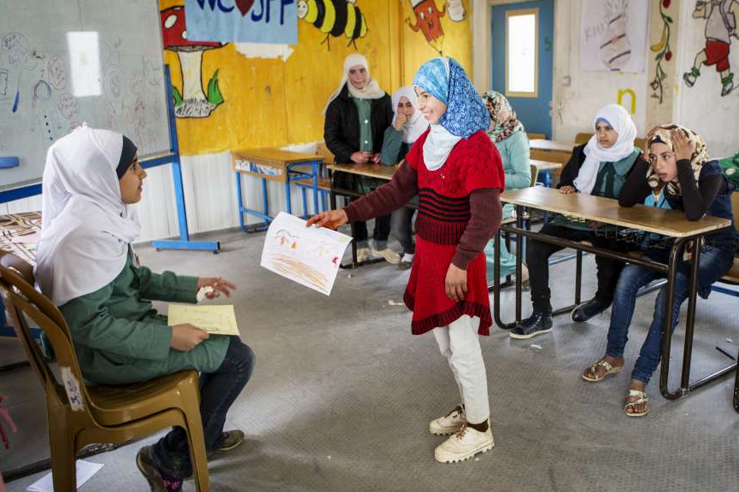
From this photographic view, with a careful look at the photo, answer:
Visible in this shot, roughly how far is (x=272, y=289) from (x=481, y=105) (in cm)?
249

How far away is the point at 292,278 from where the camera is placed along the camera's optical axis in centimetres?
220

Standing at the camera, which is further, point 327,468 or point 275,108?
point 275,108

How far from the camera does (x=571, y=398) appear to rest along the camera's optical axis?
108 inches

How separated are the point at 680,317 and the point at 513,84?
414 cm

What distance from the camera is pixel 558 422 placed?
2.56 m

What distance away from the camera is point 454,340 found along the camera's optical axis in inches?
88.7

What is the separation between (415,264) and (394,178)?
0.32 meters

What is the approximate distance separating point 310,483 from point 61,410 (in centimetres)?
85

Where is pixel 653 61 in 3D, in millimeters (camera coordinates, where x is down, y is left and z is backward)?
(-1574, -2420, -5635)

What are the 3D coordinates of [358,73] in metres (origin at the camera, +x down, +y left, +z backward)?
(-1.25, 0.08, -4.78)

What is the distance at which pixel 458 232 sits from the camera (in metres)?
2.16

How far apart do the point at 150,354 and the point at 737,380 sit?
215cm

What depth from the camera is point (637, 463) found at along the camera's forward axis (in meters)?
2.28

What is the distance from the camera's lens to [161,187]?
5.55m

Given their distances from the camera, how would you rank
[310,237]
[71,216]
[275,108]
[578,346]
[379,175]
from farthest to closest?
1. [275,108]
2. [379,175]
3. [578,346]
4. [310,237]
5. [71,216]

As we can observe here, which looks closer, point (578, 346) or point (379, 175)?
point (578, 346)

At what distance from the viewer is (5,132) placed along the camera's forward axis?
124 inches

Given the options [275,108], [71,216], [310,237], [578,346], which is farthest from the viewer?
[275,108]

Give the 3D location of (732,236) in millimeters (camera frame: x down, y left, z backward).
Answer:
(-40, -1483, -2716)

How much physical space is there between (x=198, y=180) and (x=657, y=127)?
3993mm

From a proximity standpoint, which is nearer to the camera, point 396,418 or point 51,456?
point 51,456

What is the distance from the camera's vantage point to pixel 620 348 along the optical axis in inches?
115
